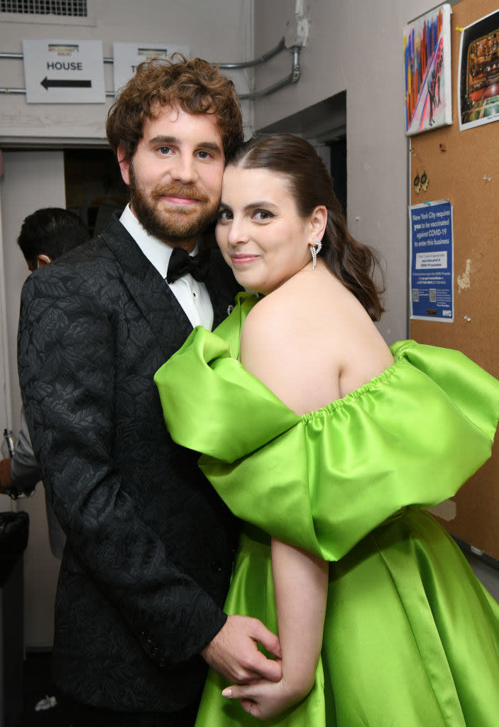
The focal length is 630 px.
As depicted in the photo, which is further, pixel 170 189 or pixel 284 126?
pixel 284 126

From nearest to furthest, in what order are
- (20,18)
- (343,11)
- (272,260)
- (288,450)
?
1. (288,450)
2. (272,260)
3. (343,11)
4. (20,18)

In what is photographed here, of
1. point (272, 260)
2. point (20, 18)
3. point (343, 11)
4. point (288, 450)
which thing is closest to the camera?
point (288, 450)

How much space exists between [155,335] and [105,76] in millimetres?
2262

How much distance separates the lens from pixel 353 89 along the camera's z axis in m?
2.09

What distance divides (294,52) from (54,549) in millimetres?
2108

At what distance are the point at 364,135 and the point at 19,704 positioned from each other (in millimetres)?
2399

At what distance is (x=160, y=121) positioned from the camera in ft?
4.21

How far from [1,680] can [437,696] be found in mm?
1671

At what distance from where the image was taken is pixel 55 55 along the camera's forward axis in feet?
9.53

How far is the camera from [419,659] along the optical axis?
3.35 ft

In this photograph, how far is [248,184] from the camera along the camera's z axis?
1210 millimetres

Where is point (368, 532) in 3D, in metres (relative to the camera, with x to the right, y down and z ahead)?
(0.18, 0.26, 0.96)

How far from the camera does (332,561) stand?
1055 mm

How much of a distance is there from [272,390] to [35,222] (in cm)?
160

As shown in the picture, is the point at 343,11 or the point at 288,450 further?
the point at 343,11

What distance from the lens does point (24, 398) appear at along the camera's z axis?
1.10 meters

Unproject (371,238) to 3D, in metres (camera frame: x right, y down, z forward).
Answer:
(0.39, -0.40, 2.00)

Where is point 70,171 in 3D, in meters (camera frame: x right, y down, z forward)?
(-0.93, -1.00, 3.27)

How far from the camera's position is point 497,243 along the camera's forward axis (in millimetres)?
1381

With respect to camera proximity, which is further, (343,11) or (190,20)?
(190,20)

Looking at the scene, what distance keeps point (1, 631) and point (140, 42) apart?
8.54 ft

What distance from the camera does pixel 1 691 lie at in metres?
2.12
